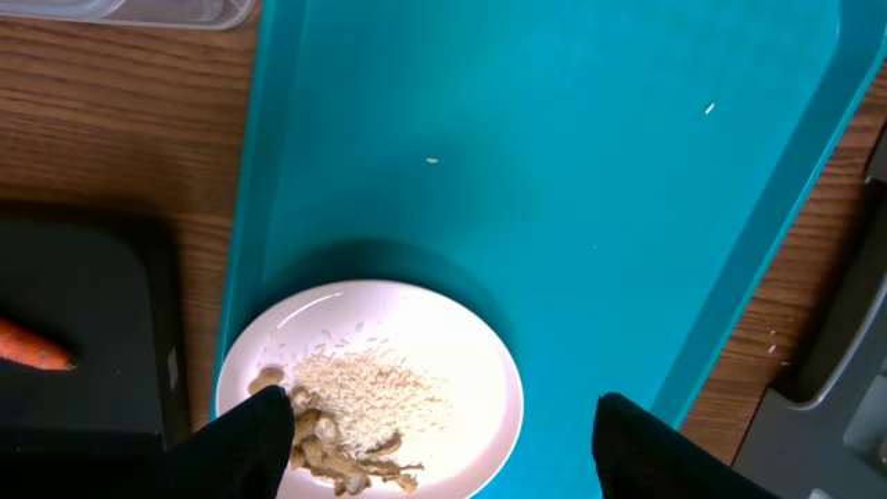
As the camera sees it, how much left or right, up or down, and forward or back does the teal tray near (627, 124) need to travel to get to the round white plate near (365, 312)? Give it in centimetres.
left by 14.5 centimetres, down by 10.5 centimetres and forward by 2.0 centimetres

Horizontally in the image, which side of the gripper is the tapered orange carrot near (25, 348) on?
left

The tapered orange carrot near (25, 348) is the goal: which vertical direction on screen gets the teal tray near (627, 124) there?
down

